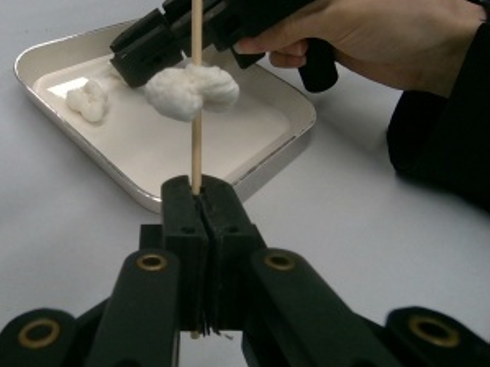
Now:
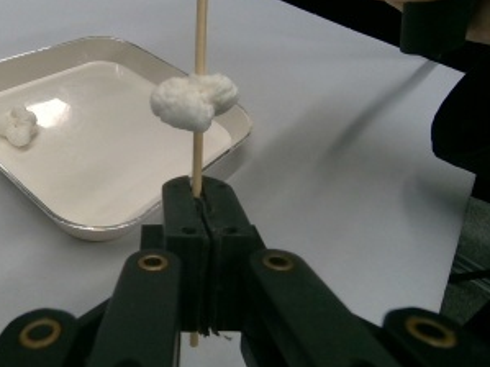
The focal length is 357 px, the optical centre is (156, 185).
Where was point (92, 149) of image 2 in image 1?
[161, 129]
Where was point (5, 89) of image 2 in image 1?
[76, 64]
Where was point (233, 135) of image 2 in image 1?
[295, 122]
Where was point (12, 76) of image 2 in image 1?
[82, 51]
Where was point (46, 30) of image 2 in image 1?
[108, 7]
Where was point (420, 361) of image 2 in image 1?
on the gripper
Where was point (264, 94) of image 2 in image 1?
hidden
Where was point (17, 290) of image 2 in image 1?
[100, 257]
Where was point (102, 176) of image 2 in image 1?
[172, 155]
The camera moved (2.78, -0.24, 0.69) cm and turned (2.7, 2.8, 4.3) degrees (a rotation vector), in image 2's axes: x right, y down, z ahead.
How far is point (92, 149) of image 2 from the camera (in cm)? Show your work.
Match in image 1: (161, 129)
Lens distortion: small
With the camera's turn undone = (161, 129) rotated by (-2.7, -2.8, -4.3) degrees = (140, 147)
Parallax in x = 140 - 92 = 48 px
Pixels from centre = 140 - 156 = -16 px
Depth = (focal length · move right - pixels from centre · move ahead) / parallax = (357 · 2.78 - (-16) · 0.69) / 48 = (992.46 - (-11.04)) / 48 = 1003.5 / 48 = 20.9 cm
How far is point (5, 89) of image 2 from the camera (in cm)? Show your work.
Match in image 1: (76, 64)
Lens distortion: small
With the camera's turn undone = (76, 64) rotated by (-2.7, -2.8, -4.3) degrees = (51, 88)
Parallax in x = 51 - 5 = 46 px
Pixels from centre = 51 - 156 = -105 px
Depth = (focal length · move right - pixels from centre · move ahead) / parallax = (357 · 2.78 - (-105) · 0.69) / 46 = (992.46 - (-72.45)) / 46 = 1064.91 / 46 = 23.2 cm
